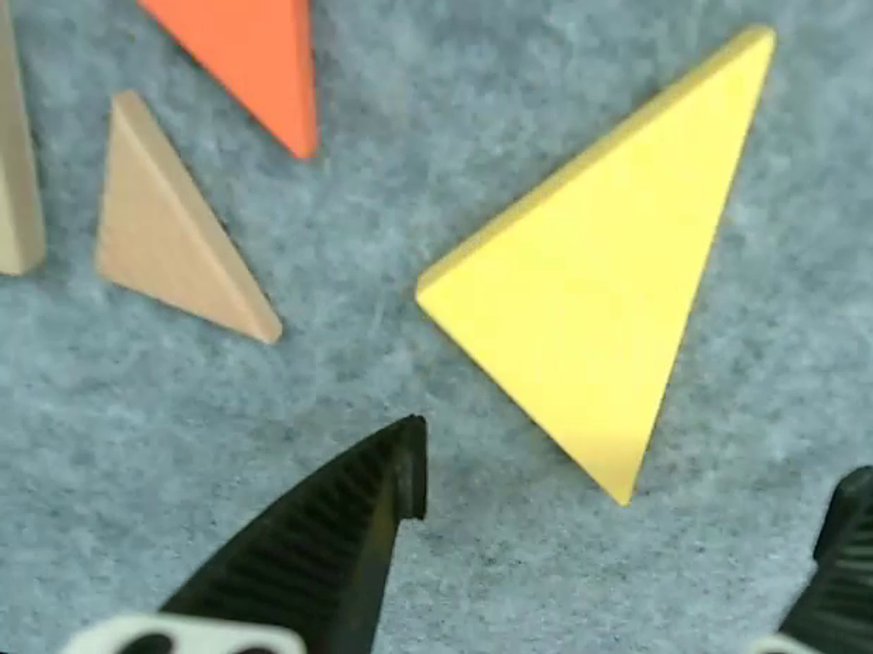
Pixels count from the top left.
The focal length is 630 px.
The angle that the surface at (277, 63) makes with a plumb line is 88°.
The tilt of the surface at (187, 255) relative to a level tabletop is 2°.
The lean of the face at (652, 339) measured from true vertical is 85°.
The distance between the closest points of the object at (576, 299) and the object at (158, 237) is 31 millimetres.
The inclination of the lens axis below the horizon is 55°.
